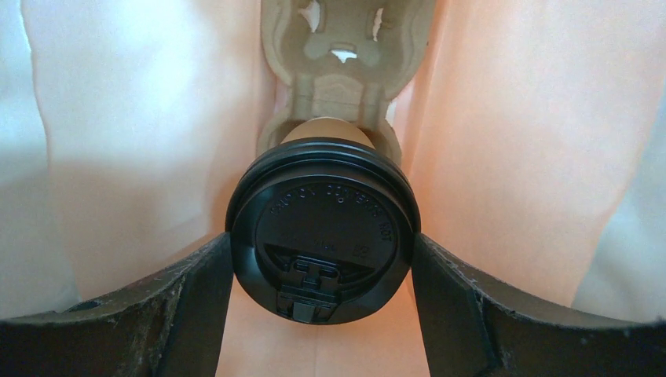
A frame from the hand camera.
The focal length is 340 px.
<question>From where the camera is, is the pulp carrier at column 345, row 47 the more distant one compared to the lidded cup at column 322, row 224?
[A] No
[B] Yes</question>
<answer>[B] Yes</answer>
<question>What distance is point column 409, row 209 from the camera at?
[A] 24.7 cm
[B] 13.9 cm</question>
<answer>[B] 13.9 cm</answer>
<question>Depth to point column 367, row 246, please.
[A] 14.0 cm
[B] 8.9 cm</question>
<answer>[A] 14.0 cm</answer>
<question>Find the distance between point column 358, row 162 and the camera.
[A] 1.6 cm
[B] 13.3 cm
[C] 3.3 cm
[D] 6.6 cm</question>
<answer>[B] 13.3 cm</answer>
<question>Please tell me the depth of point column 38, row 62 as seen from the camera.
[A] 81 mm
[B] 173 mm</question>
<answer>[B] 173 mm</answer>
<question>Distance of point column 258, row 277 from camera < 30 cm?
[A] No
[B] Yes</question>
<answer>[B] Yes</answer>
